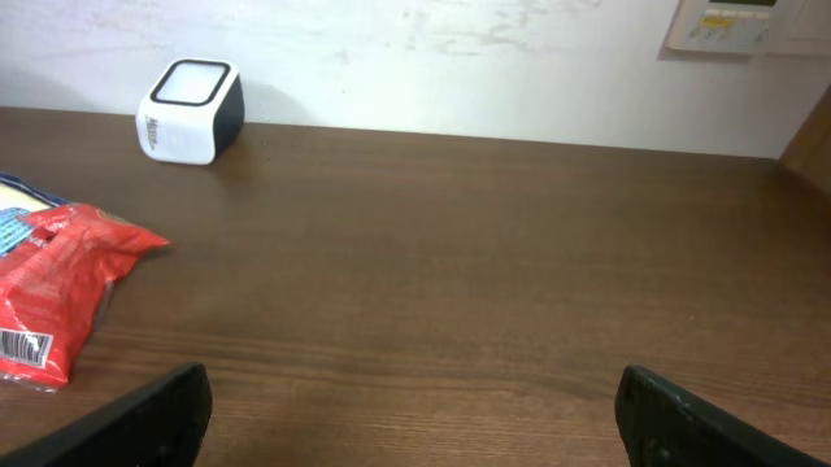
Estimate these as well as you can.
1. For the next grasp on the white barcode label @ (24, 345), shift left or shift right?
Left
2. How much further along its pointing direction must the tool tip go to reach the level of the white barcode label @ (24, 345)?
12.6 centimeters
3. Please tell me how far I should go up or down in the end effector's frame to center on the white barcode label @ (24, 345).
Down 9.5 centimeters
